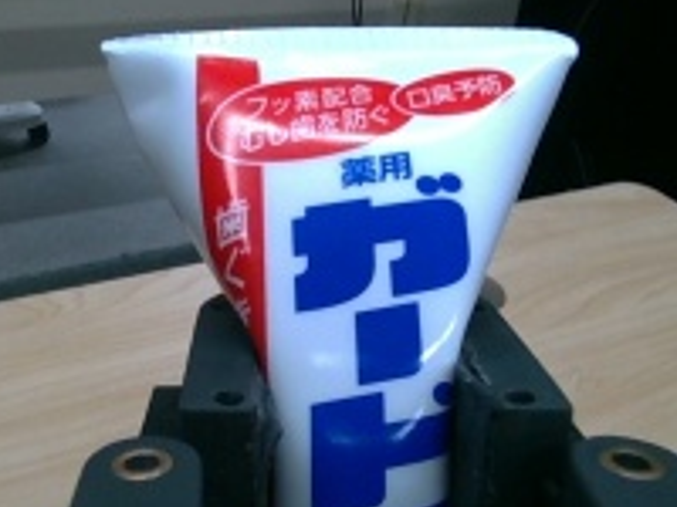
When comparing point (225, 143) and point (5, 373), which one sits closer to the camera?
point (225, 143)

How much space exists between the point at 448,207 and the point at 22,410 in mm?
327

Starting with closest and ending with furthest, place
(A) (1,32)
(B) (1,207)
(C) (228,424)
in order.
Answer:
1. (C) (228,424)
2. (A) (1,32)
3. (B) (1,207)

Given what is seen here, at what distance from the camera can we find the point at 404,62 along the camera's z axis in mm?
85

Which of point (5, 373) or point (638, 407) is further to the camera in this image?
point (638, 407)

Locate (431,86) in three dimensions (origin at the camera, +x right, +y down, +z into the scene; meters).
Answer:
(0.010, -0.019, 0.085)

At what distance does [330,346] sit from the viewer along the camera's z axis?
8.4 cm

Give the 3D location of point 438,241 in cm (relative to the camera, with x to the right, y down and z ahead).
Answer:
(1.1, -0.1, 8.6)

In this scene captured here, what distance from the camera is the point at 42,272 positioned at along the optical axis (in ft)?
4.424

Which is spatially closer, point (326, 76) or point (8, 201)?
point (326, 76)

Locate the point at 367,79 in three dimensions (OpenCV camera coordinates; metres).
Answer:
(0.003, -0.019, 0.084)

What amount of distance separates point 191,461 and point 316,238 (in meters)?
0.028

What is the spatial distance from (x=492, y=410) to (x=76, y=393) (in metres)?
0.330

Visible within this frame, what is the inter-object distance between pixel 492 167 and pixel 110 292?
0.387m

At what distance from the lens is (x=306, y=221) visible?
83mm

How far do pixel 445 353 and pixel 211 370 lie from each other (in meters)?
0.027

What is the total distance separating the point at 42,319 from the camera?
0.409 metres

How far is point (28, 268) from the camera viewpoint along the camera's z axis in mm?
1350

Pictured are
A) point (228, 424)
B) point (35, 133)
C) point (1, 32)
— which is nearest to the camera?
point (228, 424)

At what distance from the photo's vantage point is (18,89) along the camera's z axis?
4.122 ft

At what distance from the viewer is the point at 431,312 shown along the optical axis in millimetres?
86

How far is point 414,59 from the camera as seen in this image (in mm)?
85

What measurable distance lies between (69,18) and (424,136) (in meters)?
1.302
